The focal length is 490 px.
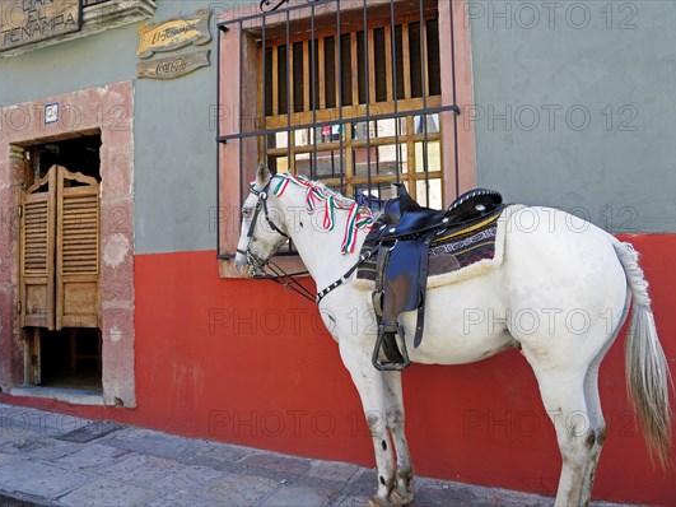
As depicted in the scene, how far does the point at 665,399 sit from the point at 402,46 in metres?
3.01

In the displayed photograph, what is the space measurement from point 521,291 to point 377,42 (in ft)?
8.57

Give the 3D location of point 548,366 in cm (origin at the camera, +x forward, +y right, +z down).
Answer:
(235, 99, 53)

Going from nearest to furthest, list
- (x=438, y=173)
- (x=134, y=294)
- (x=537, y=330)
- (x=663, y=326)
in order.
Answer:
(x=537, y=330) < (x=663, y=326) < (x=438, y=173) < (x=134, y=294)

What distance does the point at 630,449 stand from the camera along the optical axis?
2.97 meters

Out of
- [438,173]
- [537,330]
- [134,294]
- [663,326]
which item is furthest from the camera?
[134,294]

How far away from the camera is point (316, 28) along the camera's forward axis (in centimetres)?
411

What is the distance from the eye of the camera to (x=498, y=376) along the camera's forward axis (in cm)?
324

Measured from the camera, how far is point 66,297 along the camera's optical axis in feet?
16.5

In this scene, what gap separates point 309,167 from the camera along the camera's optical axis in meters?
4.20

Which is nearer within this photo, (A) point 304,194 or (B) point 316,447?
(A) point 304,194

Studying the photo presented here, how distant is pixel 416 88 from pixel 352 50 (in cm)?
65

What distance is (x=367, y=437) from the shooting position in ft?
11.7

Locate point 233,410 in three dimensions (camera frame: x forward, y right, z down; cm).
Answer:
(407, -86, 130)

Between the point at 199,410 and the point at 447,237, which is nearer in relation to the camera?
the point at 447,237

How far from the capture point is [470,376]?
331 cm

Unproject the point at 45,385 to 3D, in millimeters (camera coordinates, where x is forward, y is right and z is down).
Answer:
(5409, -3218, 1448)

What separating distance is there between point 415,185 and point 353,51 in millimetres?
1258

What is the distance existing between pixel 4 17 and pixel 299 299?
14.5ft

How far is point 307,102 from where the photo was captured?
420cm

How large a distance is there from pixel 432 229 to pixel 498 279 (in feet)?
1.43

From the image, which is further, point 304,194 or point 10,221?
point 10,221

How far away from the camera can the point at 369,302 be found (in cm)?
279
